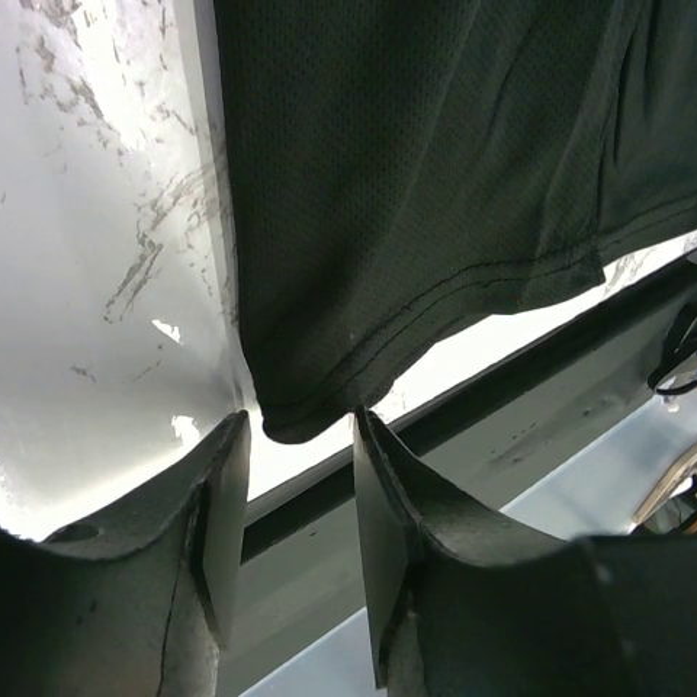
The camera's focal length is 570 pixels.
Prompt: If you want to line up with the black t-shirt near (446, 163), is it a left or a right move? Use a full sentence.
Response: To line up with the black t-shirt near (446, 163), the gripper must shift right.

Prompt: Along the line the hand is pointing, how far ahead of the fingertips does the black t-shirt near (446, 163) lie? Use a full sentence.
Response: Moving straight along its axis, the tool tip reaches the level of the black t-shirt near (446, 163) after 39 mm.

